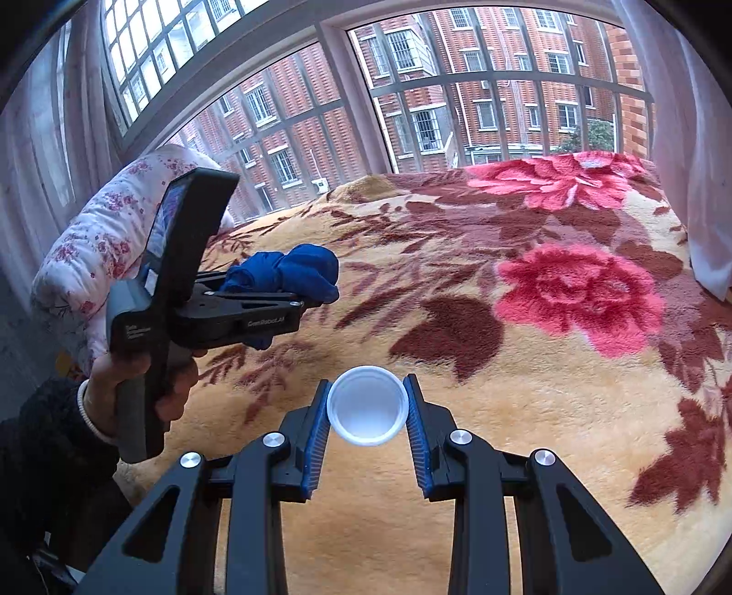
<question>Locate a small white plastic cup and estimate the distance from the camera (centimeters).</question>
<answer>[367, 405], 9.7 cm</answer>
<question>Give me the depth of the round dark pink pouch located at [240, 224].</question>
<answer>I can't find the round dark pink pouch in this picture.</answer>
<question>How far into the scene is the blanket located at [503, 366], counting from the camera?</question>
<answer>20.8 cm</answer>
